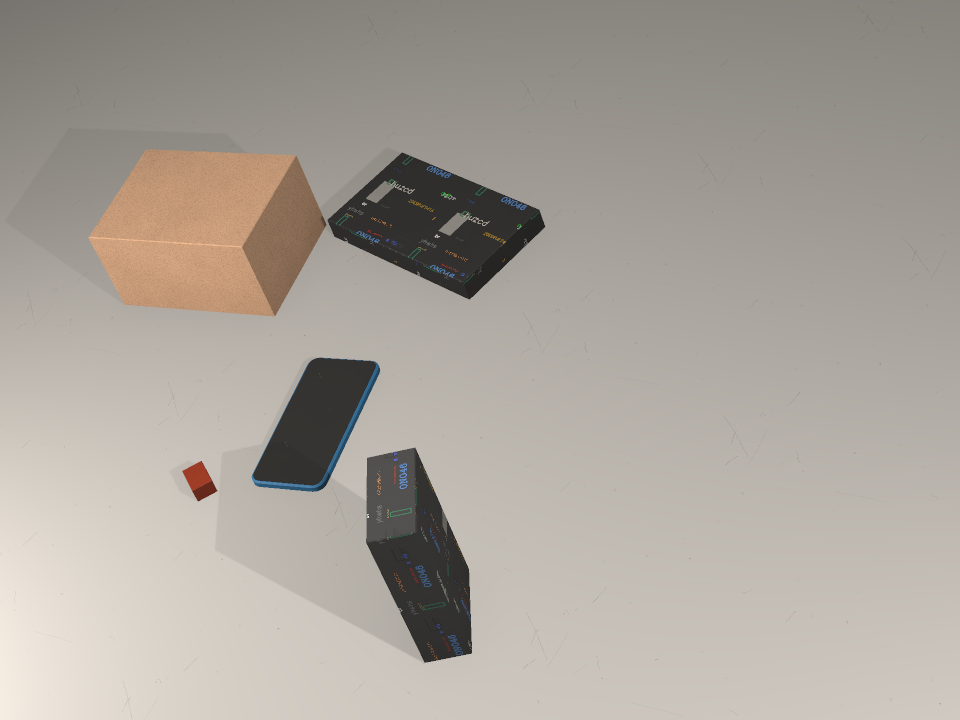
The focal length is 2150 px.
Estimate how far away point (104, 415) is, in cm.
206.5
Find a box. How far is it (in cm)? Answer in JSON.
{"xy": [418, 555], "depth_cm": 165.3}
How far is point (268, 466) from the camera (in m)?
1.943
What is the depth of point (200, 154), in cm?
215.2
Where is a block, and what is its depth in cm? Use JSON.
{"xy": [199, 481], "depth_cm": 194.3}
